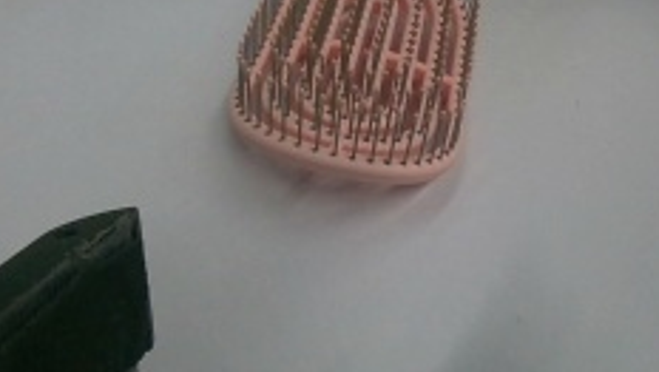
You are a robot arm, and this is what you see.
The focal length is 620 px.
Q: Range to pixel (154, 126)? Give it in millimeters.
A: 190
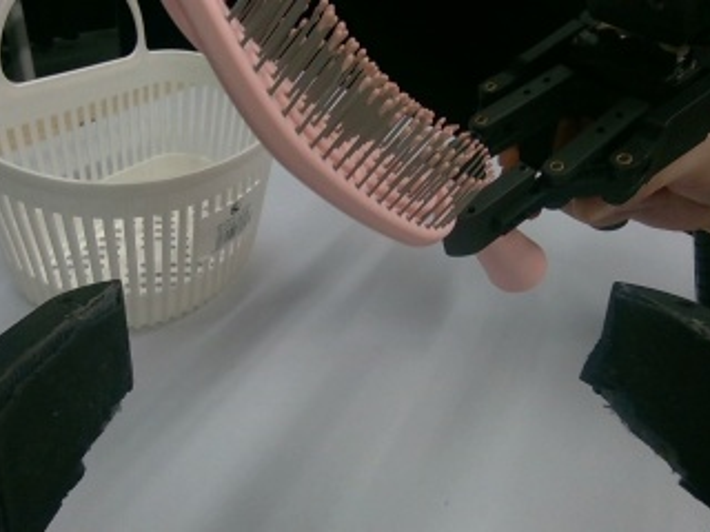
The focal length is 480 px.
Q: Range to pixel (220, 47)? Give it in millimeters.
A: 120
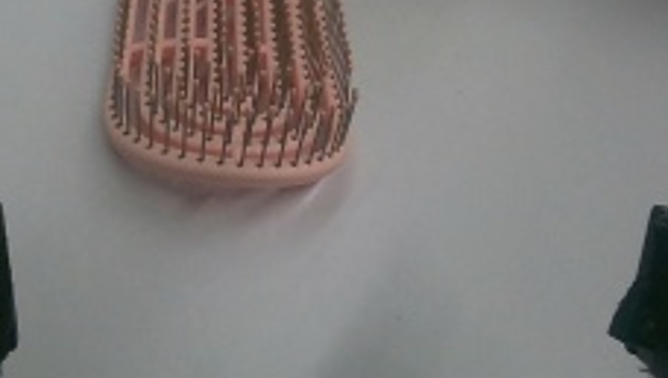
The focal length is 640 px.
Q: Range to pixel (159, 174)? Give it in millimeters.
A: 171
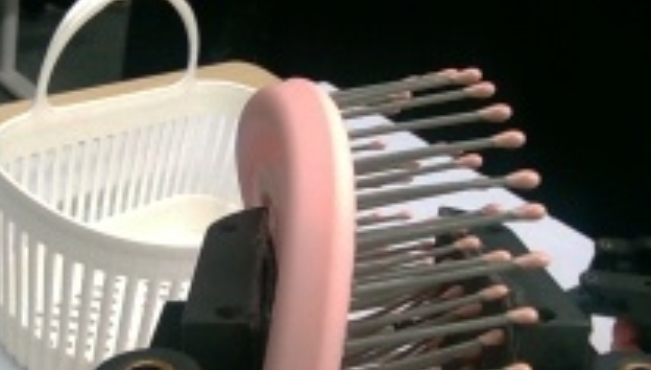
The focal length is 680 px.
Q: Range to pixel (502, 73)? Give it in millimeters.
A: 1404
